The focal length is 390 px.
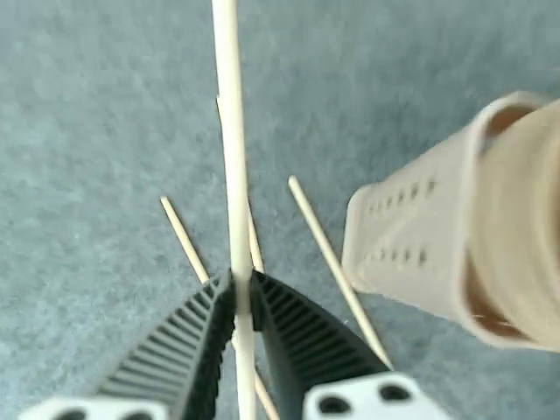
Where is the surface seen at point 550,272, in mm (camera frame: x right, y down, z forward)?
(66, 15, 96)

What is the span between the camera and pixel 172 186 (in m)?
0.274

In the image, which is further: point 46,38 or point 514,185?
point 46,38

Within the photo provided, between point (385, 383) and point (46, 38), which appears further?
point (46, 38)

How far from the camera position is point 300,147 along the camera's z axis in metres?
0.279

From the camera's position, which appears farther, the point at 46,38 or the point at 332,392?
the point at 46,38

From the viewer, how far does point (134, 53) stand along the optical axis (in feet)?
0.918

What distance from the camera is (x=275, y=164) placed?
0.277 m

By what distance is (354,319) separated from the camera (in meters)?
0.270

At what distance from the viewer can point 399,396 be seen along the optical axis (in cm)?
7.6

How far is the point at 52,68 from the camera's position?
277 millimetres

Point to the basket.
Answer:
(411,249)

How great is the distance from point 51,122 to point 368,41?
0.231 meters

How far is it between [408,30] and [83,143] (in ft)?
0.800

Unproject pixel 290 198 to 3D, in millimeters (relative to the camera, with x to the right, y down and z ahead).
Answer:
(9, -9, 276)

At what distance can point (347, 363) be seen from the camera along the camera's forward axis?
8.8cm

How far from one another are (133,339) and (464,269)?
218 millimetres

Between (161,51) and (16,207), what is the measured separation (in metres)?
0.147
